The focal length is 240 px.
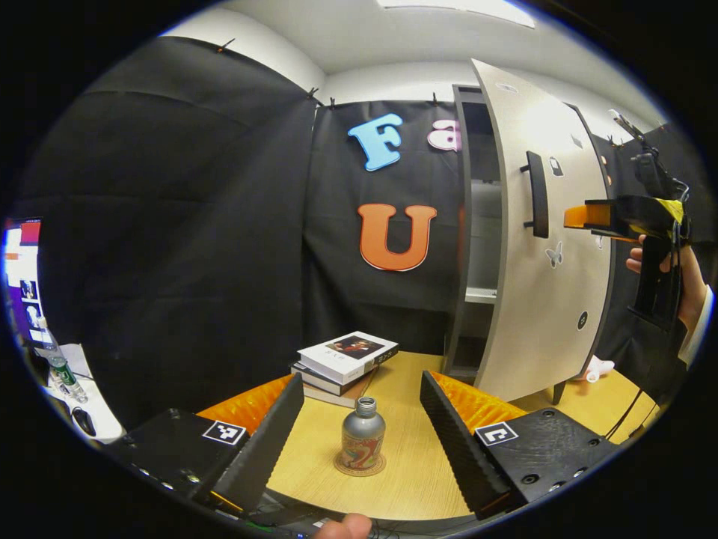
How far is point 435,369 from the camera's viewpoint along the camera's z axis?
666mm

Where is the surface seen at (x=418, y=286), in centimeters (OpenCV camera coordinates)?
(21.8, 7.0, 85.4)

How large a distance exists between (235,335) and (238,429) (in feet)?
2.678

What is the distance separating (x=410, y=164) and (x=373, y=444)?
104.8cm

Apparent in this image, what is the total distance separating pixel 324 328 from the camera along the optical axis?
0.964 meters

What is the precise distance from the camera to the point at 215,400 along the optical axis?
0.675 metres

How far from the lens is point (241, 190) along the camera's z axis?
733mm

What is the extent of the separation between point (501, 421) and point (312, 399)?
20.49 inches

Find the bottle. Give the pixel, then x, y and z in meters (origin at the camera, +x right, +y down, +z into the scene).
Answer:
[363, 436], at (0.002, 0.252, 0.245)

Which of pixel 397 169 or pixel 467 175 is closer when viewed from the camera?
pixel 467 175

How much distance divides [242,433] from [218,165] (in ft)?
2.862

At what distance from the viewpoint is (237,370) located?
752mm

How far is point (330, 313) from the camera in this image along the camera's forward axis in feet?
3.198

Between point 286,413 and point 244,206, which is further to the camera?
point 244,206

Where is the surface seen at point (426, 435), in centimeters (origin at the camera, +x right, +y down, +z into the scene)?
(13.1, 37.8, 35.7)

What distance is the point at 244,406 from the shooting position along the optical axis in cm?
9.4

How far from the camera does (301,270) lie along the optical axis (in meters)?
0.939

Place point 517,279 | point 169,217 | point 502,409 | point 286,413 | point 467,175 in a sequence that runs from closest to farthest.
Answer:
point 502,409, point 286,413, point 517,279, point 467,175, point 169,217
